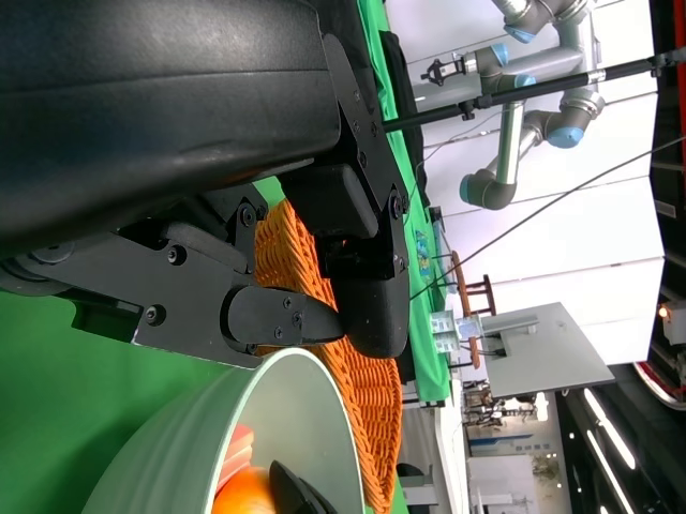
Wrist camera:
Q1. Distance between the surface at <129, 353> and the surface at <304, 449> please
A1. That's roughly 12.5 cm.

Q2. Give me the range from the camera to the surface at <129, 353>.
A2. Approximately 23.7 cm.

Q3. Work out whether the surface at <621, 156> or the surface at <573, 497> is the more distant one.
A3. Looks like the surface at <573, 497>.

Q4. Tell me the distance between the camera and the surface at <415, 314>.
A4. Approximately 98.5 cm.

